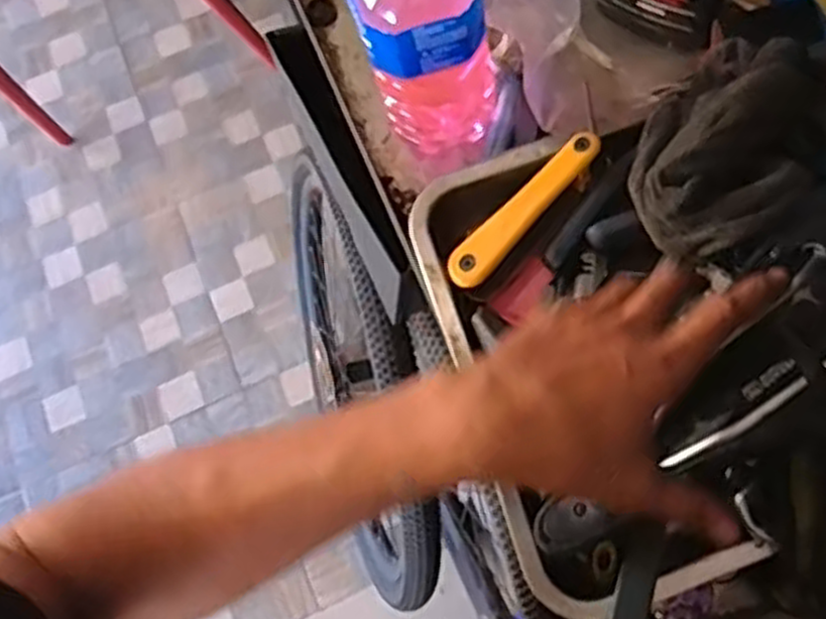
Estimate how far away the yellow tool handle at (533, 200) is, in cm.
52.5
